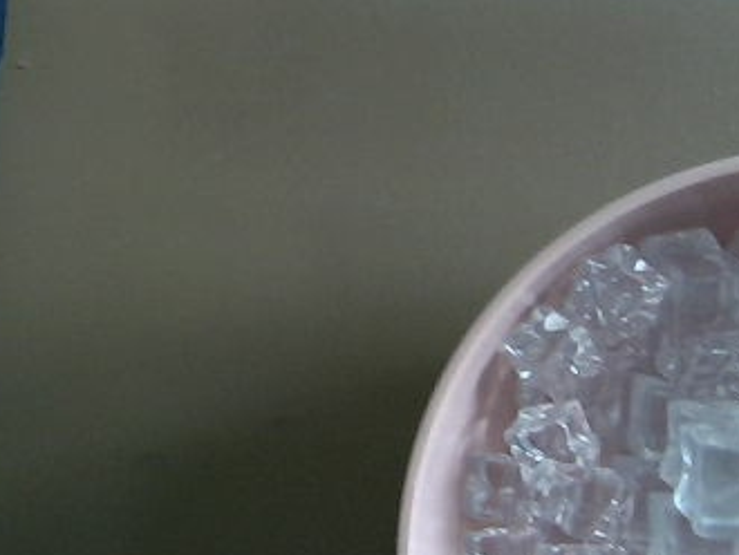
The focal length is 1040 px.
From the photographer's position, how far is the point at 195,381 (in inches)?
14.16

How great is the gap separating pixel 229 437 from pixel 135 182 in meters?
0.095

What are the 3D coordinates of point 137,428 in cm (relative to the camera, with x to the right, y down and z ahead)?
(-8.1, 5.3, 36.2)

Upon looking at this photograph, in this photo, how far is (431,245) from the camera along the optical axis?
13.85 inches

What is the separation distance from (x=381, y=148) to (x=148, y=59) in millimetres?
89

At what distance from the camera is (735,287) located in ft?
0.980

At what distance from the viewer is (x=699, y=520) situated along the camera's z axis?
0.962 ft

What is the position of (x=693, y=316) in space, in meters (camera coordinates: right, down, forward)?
(0.090, 0.011, 0.297)

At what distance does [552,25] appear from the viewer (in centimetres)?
34.7

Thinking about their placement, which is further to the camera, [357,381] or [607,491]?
[357,381]

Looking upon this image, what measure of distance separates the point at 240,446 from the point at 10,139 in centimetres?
13.7

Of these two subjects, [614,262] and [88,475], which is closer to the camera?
[614,262]

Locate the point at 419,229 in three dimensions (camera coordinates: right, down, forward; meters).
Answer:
(0.017, -0.016, 0.352)

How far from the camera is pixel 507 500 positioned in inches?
11.94

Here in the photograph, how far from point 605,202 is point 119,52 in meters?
0.175

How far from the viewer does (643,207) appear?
0.259m

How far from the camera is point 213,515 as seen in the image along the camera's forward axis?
14.19 inches

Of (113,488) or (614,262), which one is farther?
(113,488)

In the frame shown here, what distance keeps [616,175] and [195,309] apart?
0.490 ft

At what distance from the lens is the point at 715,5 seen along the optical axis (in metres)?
0.343

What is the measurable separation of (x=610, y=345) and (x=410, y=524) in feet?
0.267
